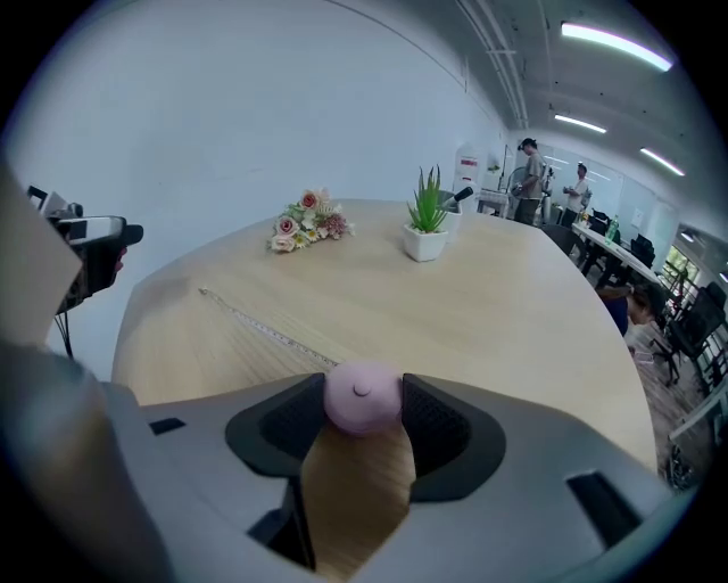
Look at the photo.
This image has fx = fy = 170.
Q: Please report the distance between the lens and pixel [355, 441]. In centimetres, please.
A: I'd estimate 8.4 cm.
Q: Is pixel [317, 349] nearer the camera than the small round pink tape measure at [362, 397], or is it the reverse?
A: The nearer one is the small round pink tape measure at [362, 397].
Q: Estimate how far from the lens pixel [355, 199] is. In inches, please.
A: 33.9 in from the camera.
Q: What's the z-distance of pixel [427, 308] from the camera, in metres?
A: 0.174 m, roughly.
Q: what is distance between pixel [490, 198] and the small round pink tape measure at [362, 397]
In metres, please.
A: Around 3.136 m.
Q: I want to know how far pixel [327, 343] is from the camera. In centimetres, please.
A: It's 14.5 cm away.
